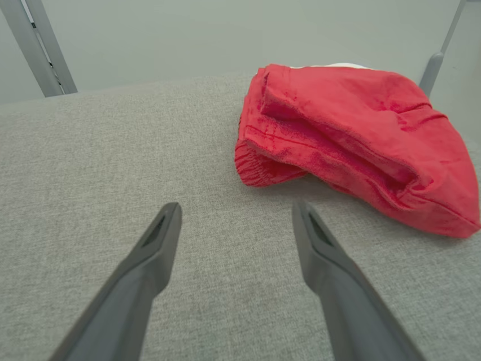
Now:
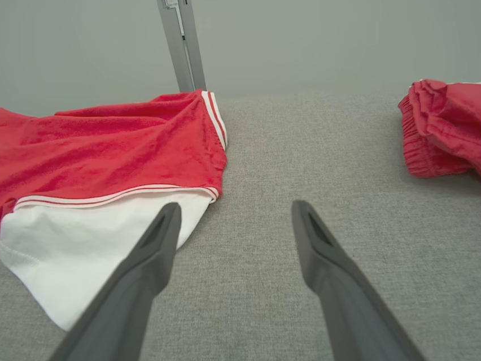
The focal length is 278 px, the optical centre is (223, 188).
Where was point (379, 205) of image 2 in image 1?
[207, 232]
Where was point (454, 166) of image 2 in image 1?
[288, 173]
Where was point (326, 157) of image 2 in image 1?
[157, 169]
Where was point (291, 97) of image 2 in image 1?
[144, 89]
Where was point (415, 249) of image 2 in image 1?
[240, 293]
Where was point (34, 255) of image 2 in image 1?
out of view
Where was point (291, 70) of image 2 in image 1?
[168, 56]
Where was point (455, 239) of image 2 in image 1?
[289, 268]
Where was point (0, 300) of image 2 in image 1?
out of view
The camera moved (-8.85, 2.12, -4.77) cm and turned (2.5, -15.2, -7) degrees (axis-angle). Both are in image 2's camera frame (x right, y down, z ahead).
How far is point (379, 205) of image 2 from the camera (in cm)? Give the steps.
Same point in image 1: (207, 232)
Lens distortion: small
Corrected for the turn = (207, 232) rotated by (-2.5, 15.2, 7) degrees = (275, 248)
Disparity in x = 275 − 379 = -104 px
Pixels from centre = 275 − 223 = 52 px
Depth = (focal length × move right − pixels from centre × move ahead) / disparity = (278 × (-8.85) − 52 × (-4.77)) / (-104) = (-2460.3 − (-248.04)) / (-104) = -2212.26 / (-104) = 21.3 cm
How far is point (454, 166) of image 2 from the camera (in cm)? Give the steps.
Same point in image 1: (288, 173)
Lens distortion: too large to triangulate
Depth ≈ 20.0 cm
